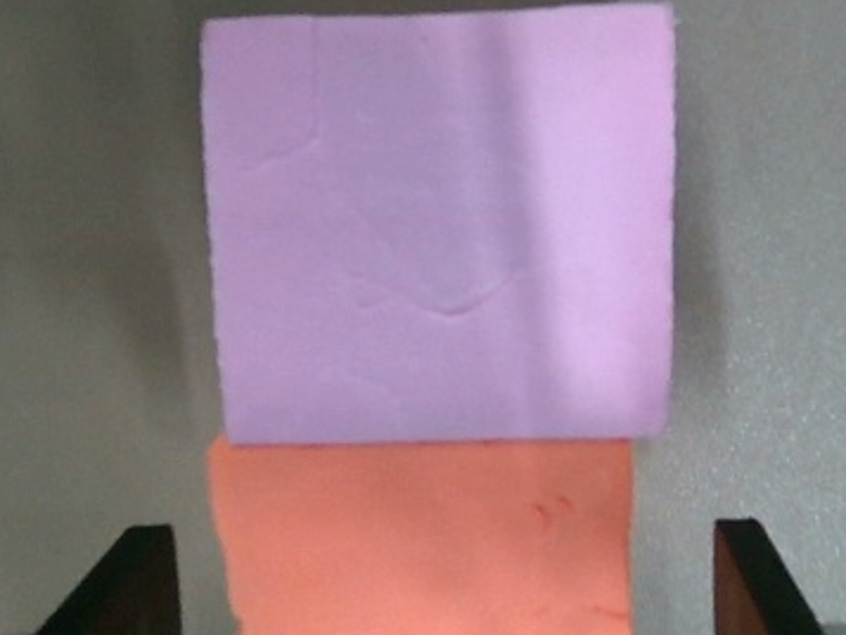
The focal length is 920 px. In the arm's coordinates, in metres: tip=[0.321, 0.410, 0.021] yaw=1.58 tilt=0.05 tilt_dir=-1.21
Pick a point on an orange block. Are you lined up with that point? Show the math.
Orange block: at (427, 600)
Where the gripper would land: (447, 534)
Error right in the image ≈ 0.001 m
Error up in the image ≈ 0.006 m (measured parallel to the ground, though from here the point appears below the landing spot)
Image right, in the arm's axes = (cos(yaw), sin(yaw)) = (cos(1.58), sin(1.58)) = (-0.009, 1.000)
Image up, in the arm's axes = (-sin(yaw), cos(yaw)) = (-1.000, -0.009)
Move = error right × image right + error up × image up = 0.001 × (-0.009, 1.000) + 0.006 × (-1.000, -0.009) = (-0.006, 0.001) m
New position = tip + move = (0.321, 0.410) + (-0.006, 0.001) = (0.315, 0.411) m
Distance to move = √((-0.006)² + 0.001²) = 0.006 m
Lined up (within 0.02 m)? 0.006 < 0.02, so yes
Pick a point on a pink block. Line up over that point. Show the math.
Pink block: at (439, 221)
Where the gripper would land: (447, 534)
Error right in the image ≈ 0.004 m
Error up in the image ≈ 0.062 m
Image right, in the arm's axes = (cos(yaw), sin(yaw)) = (cos(1.58), sin(1.58)) = (-0.009, 1.000)
Image up, in the arm's axes = (-sin(yaw), cos(yaw)) = (-1.000, -0.009)
Move = error right × image right + error up × image up = 0.004 × (-0.009, 1.000) + 0.062 × (-1.000, -0.009) = (-0.062, 0.003) m
New position = tip + move = (0.321, 0.410) + (-0.062, 0.003) = (0.259, 0.413) m
Distance to move = √((-0.062)² + 0.003²) = 0.062 m
Lined up before moving (within 0.02 m)? 0.062 ≥ 0.02, so no
